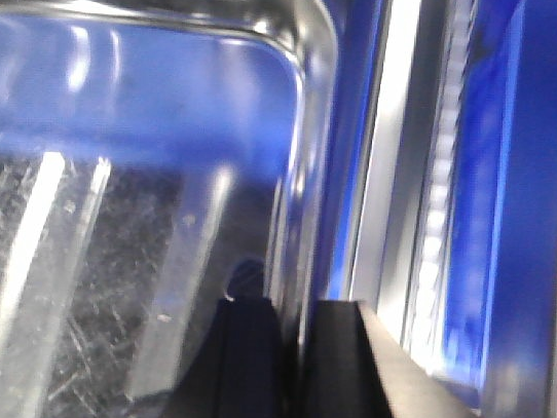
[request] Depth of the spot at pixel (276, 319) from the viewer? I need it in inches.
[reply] 4.3 in
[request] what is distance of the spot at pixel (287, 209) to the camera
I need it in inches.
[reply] 10.4 in
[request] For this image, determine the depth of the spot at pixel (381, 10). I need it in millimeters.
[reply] 241 mm
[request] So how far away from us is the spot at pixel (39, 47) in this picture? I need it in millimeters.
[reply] 283 mm
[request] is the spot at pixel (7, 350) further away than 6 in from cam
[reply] yes
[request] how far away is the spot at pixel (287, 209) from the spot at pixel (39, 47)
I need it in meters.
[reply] 0.164 m
